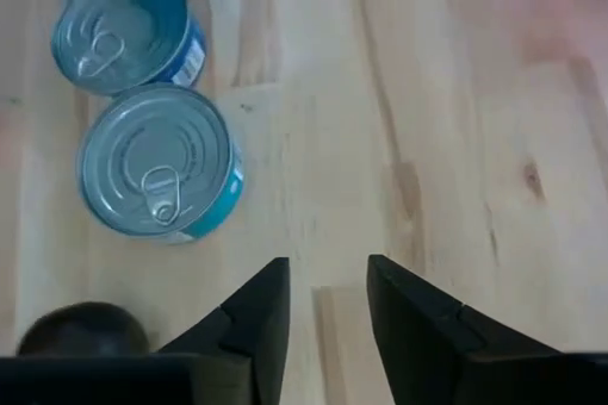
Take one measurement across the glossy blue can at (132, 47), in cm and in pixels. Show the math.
True span ≈ 8.9 cm
Edge pixels: (51, 47), (205, 47)
Apparent span = 205 - 51 = 154 px
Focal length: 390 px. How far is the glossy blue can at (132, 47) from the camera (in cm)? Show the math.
Distance from the camera = focal length × true span / apparent span = 390 × 8.9 / 154 = 22.5 cm
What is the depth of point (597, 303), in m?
0.192
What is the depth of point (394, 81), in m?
0.231
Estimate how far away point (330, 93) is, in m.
0.234
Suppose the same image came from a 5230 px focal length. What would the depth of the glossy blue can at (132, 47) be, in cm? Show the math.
Distance from the camera = focal length × true span / apparent span = 5230 × 8.9 / 154 = 302.3 cm
